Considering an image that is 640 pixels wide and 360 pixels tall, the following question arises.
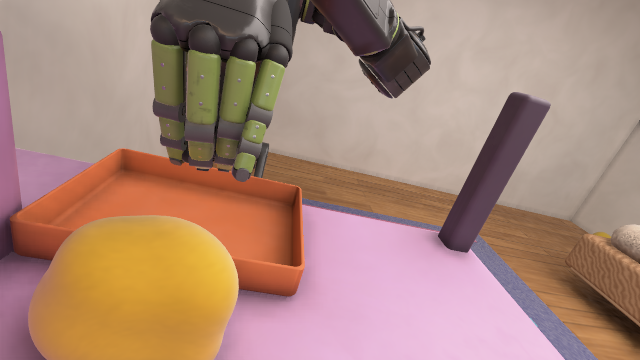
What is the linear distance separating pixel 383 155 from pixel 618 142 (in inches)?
103.34

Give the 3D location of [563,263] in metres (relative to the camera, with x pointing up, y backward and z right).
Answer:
(-0.704, -2.618, 2.054)

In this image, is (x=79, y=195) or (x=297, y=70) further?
(x=297, y=70)

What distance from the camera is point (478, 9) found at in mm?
2715

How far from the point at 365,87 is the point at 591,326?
7.799 ft

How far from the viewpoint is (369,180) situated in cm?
314.2

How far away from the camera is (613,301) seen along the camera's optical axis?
75.55 inches

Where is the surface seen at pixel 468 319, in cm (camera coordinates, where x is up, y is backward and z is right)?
(-19.0, -42.2, 20.2)

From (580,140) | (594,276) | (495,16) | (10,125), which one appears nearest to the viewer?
(10,125)

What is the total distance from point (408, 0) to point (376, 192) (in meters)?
1.678

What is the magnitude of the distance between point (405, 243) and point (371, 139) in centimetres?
264.6

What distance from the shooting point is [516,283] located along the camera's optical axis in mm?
2077

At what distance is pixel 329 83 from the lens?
2.864 metres

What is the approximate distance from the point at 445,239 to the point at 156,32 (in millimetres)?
577

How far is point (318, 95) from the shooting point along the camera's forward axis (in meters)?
2.900

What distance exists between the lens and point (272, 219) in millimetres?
503

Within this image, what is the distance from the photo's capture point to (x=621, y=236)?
198.4cm

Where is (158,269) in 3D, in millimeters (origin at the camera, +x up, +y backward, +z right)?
(-64, -222, -116)

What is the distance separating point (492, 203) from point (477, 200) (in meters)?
0.030

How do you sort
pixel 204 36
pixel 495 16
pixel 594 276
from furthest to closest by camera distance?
pixel 495 16 → pixel 594 276 → pixel 204 36

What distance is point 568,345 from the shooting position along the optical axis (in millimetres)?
1649

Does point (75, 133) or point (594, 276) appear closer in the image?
point (75, 133)

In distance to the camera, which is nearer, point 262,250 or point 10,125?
point 10,125
